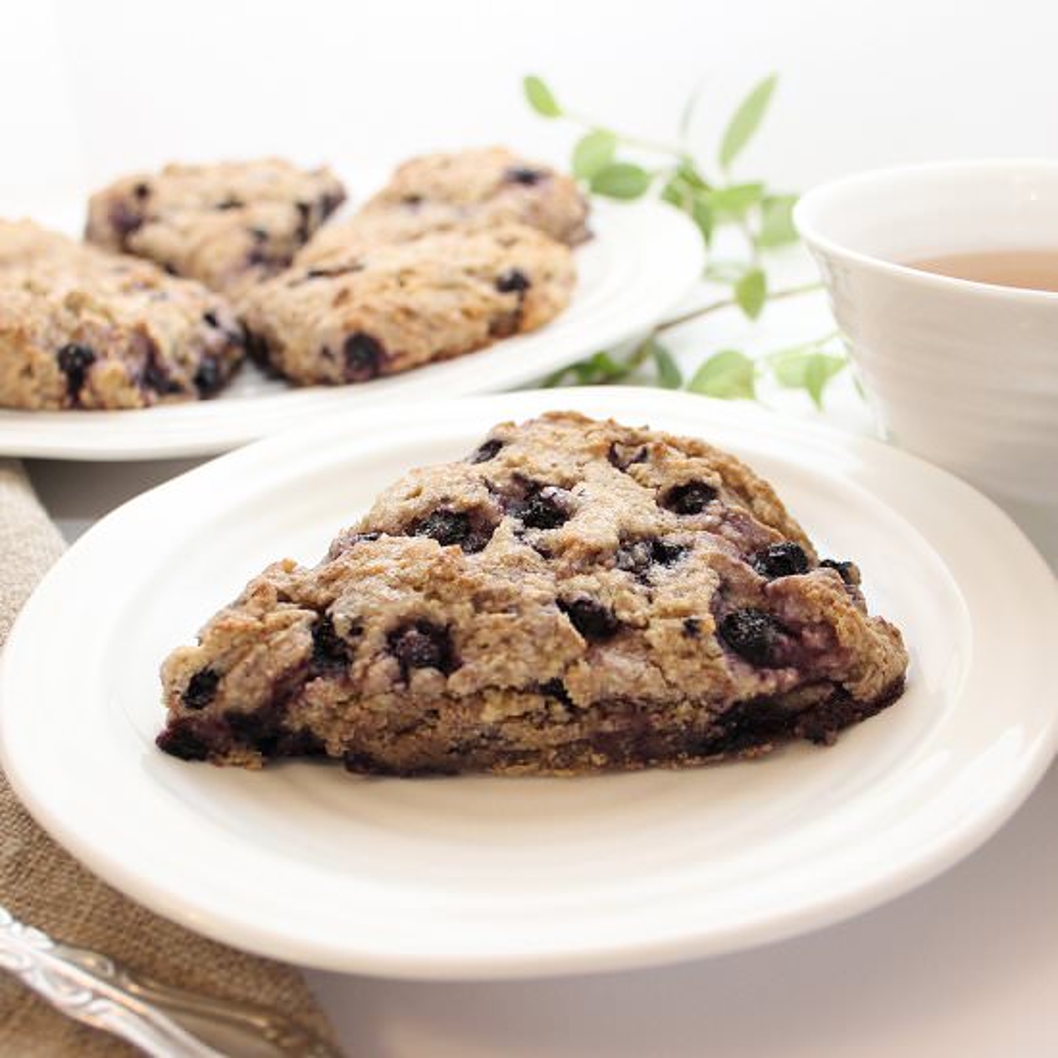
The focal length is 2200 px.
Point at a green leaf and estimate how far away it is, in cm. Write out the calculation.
Position in the image: (745, 122)
Edge pixels: (722, 166), (774, 74)
Size in pixels = √((774 - 722)² + (166 - 74)²) = 106 px
Actual size ≈ 2.7 cm
Distance = focal length × actual size / size in pixels = 2200 × 2.7 / 106 = 56.0 cm
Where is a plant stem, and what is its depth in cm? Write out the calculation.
Position in the image: (733, 302)
Edge pixels: (654, 327), (822, 285)
Size in pixels = √((822 - 654)² + (327 - 285)²) = 173 px
Actual size ≈ 4.0 cm
Distance = focal length × actual size / size in pixels = 2200 × 4.0 / 173 = 50.9 cm
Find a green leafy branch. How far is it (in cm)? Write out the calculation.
Position in the image: (708, 216)
Edge pixels: (539, 77), (816, 404)
Size in pixels = √((816 - 539)² + (404 - 77)²) = 429 px
Actual size ≈ 10.7 cm
Distance = focal length × actual size / size in pixels = 2200 × 10.7 / 429 = 54.9 cm
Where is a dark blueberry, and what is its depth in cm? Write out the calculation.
Position in the image: (755, 635)
Edge pixels: (724, 618), (783, 653)
Size in pixels = √((783 - 724)² + (653 - 618)²) = 69 px
Actual size ≈ 1.1 cm
Distance = focal length × actual size / size in pixels = 2200 × 1.1 / 69 = 35.1 cm
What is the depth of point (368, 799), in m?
0.35
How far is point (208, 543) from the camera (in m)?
0.40
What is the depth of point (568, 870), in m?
0.34
